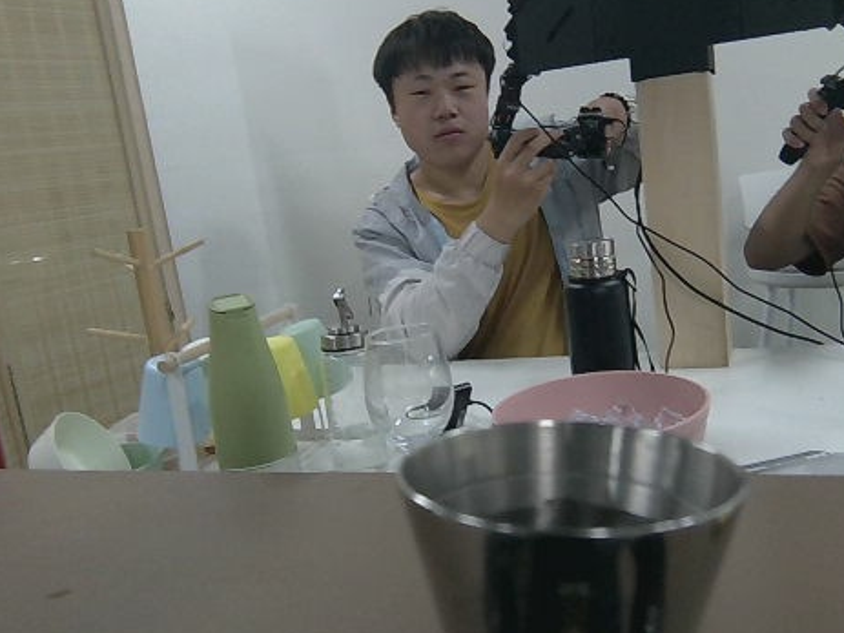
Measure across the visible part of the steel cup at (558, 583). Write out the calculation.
Actual span ≈ 7.5 cm
Opposite edges: (431, 583), (713, 583)
Span in pixels = 713 - 431 = 282 px
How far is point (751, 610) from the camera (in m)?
0.42
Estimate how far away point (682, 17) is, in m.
1.07
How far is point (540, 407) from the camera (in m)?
0.84
